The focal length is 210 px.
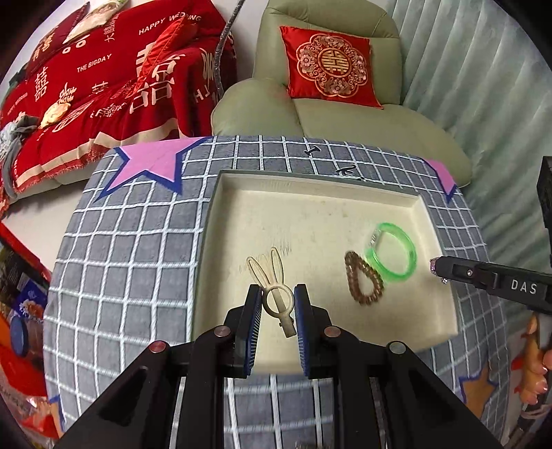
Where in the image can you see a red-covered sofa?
(96,85)

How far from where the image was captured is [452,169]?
0.56 metres

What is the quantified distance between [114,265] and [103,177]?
18.0 cm

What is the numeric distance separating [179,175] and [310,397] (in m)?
0.32

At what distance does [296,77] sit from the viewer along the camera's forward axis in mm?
655

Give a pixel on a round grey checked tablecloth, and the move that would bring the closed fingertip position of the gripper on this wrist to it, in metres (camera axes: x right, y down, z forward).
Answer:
[131, 248], offset (-0.177, -0.020, 0.081)

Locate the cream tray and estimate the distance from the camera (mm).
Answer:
(320, 207), 268 mm

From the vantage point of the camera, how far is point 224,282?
8.06 inches

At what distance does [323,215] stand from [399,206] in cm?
13.7

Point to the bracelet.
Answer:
(362,283)

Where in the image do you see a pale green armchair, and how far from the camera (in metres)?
(327, 104), 0.673 metres

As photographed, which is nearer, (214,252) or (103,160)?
(214,252)

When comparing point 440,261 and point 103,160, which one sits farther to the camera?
point 103,160

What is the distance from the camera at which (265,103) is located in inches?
20.95

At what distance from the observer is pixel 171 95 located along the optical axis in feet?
1.72

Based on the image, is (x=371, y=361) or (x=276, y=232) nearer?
(x=371, y=361)

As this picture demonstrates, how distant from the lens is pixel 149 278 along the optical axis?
198 millimetres

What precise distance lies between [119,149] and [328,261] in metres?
0.41

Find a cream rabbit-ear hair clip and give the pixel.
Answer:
[273, 286]

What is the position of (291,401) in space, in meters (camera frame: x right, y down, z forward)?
(0.011, 0.153, 0.155)

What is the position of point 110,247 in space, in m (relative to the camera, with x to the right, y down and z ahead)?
(-0.212, 0.013, 0.207)

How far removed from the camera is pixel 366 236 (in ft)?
0.83

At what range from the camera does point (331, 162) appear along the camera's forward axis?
32.2 cm
